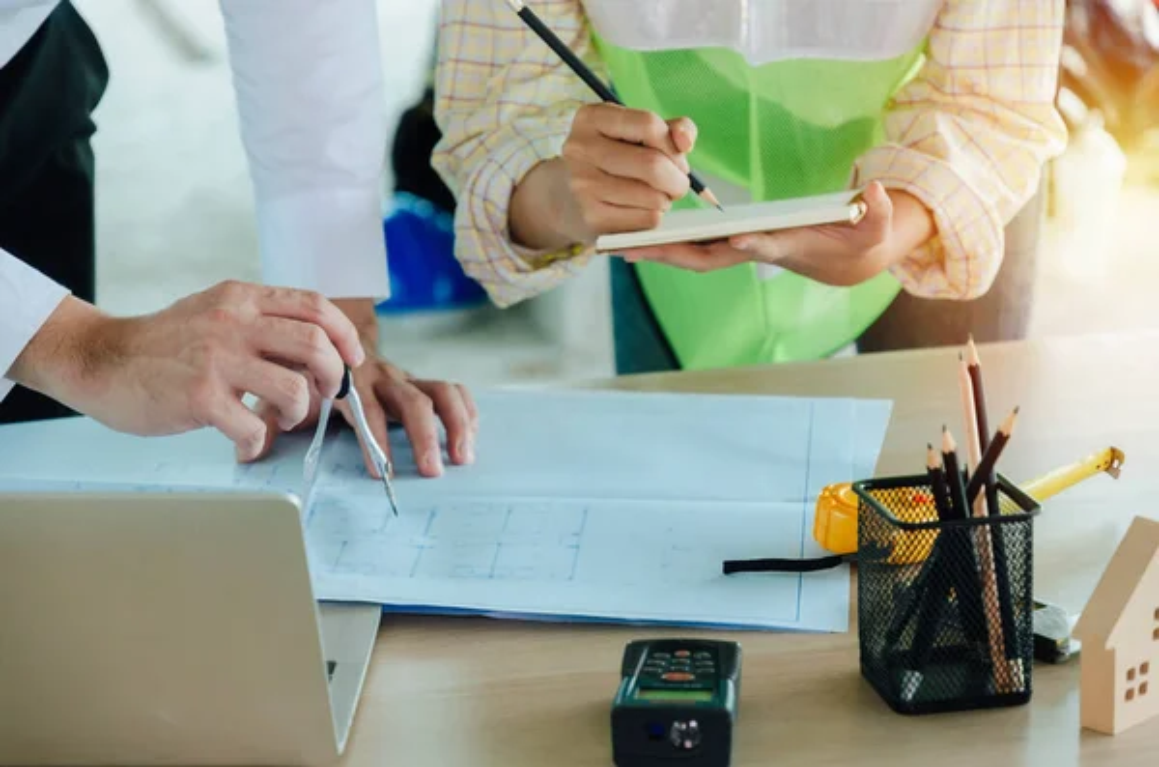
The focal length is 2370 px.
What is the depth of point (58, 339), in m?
1.346
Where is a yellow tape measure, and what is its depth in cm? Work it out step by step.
Pixel: (922, 511)
Endpoints: (814, 526), (1119, 464)
Size in the image = sqrt((1119 - 814)^2 + (526 - 464)^2) = 311 px
Actual size: about 16.8 cm
Distance from the camera = focal length * actual size / size in the image = 2370 * 16.8 / 311 = 128.0 cm
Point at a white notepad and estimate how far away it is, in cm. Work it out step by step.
Pixel: (740, 221)
Endpoints: (595, 242), (862, 203)
Size in the image = sqrt((862 - 595)^2 + (242 - 203)^2) = 270 px
Actual size: about 15.6 cm
Distance from the camera = focal length * actual size / size in the image = 2370 * 15.6 / 270 = 136.9 cm
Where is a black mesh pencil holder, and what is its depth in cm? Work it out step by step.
Pixel: (945, 599)
Endpoints: (920, 476), (964, 710)
Size in the image = sqrt((964 - 920)^2 + (710 - 476)^2) = 238 px
Actual size: about 11.5 cm
Distance from the camera = focal length * actual size / size in the image = 2370 * 11.5 / 238 = 114.5 cm
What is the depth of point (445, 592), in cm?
126.2
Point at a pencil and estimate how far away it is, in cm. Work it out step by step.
Pixel: (989, 501)
Endpoints: (966, 339), (1017, 682)
Size in the image = sqrt((1017 - 966)^2 + (682 - 339)^2) = 347 px
Actual size: about 17.1 cm
Distance from the camera = focal length * actual size / size in the image = 2370 * 17.1 / 347 = 116.8 cm
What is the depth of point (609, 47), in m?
1.754
